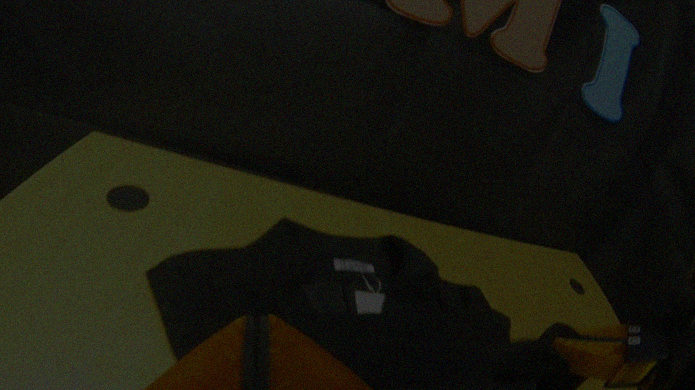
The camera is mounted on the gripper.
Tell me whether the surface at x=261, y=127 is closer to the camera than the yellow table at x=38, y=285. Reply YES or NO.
NO
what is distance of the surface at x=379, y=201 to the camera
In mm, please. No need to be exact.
647 millimeters
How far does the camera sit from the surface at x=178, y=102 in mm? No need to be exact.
443 millimeters
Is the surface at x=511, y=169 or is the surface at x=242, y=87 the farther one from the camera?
The surface at x=511, y=169
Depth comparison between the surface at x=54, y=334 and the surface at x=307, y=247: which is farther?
The surface at x=307, y=247
